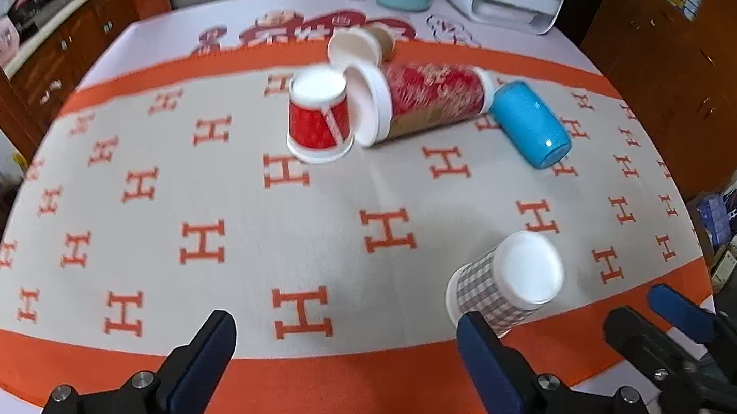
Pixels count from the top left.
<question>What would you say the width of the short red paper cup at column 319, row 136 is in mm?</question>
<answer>57mm.</answer>
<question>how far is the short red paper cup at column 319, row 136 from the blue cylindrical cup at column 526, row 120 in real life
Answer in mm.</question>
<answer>237mm.</answer>
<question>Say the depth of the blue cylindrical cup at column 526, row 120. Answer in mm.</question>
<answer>307mm.</answer>
